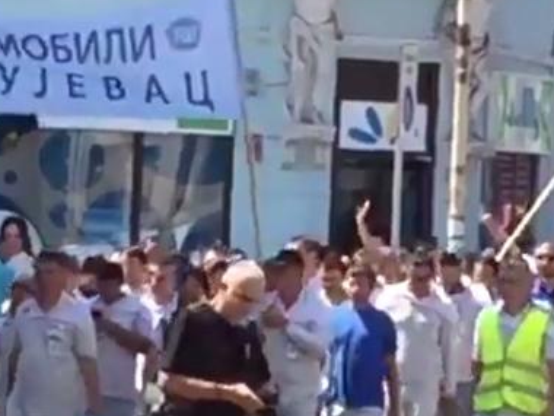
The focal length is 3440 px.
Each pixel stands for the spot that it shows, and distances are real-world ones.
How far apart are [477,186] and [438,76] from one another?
1.57 metres

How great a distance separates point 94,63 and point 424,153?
11.8 meters

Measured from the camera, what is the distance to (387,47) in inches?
1387

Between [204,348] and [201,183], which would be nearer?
[204,348]

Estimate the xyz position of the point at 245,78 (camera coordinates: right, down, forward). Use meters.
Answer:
(-0.30, -1.26, 33.46)

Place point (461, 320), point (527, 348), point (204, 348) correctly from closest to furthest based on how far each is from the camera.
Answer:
point (204, 348) → point (527, 348) → point (461, 320)

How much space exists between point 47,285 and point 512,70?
17.9 meters

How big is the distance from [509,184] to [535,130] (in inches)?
26.1

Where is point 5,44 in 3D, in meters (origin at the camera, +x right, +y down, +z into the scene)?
(-1.91, -1.14, 24.12)

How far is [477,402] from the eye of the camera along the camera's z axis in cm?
1935

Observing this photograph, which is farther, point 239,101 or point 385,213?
point 385,213

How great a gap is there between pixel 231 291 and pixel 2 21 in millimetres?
9280

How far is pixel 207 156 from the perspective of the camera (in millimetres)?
34729

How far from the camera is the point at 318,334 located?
19.8 m

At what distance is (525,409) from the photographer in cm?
1916

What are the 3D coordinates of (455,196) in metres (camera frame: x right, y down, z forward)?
(1.69, -0.11, 32.57)

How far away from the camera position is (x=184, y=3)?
23.9 metres

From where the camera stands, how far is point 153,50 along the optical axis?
24017 millimetres

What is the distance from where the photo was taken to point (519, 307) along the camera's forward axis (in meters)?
19.4

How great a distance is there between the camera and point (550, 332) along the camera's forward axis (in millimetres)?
19216

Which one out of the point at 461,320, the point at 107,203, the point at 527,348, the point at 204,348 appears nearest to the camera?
the point at 204,348

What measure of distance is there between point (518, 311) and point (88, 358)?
2444 millimetres

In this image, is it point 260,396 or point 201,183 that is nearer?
point 260,396
